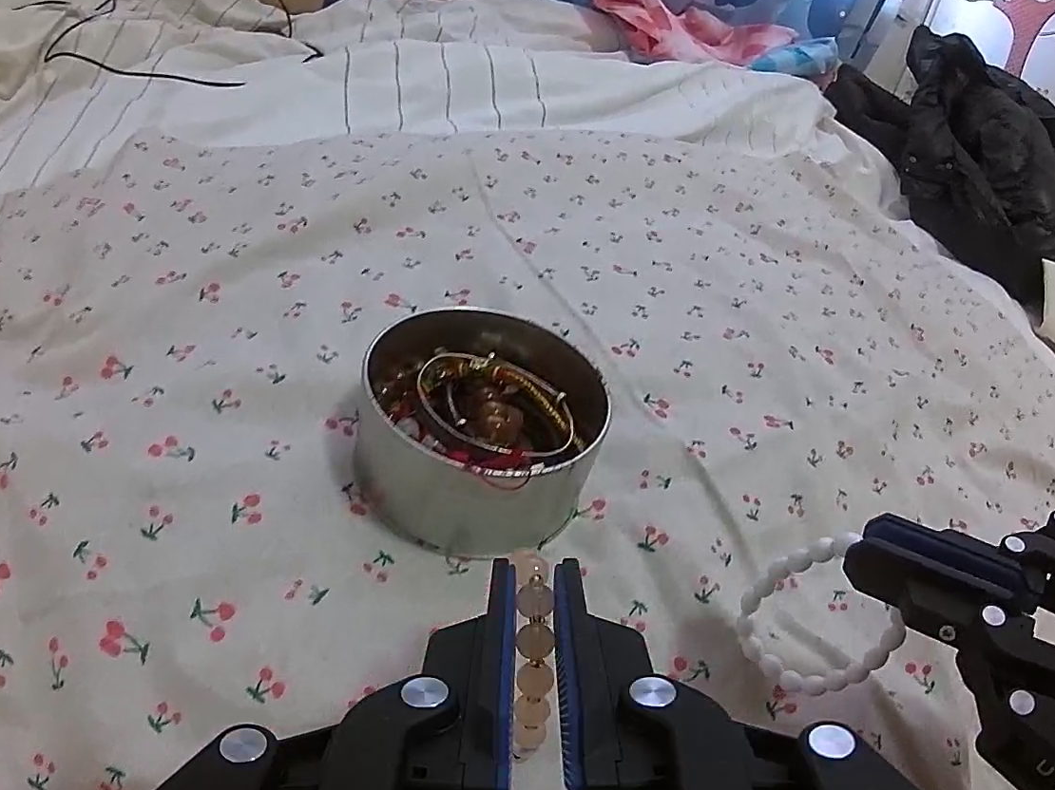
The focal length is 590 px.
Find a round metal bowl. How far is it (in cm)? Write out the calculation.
Location: (436, 499)
Edge pixels: (360, 410), (595, 457)
Size in the image = √((595 - 360)² + (457 - 410)²) = 240 px
Physical size ≈ 8.3 cm
Depth = focal length · physical size / size in the image = 590 · 8.3 / 240 = 20.4 cm
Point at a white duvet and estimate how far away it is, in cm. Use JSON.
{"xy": [88, 534], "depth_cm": 16.1}
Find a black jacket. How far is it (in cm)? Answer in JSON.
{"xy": [981, 152], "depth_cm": 62.1}
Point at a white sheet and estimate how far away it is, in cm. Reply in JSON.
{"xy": [531, 88], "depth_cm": 58.2}
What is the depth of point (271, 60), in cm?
53.1
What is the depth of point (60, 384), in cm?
21.8
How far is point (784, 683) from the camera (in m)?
0.19
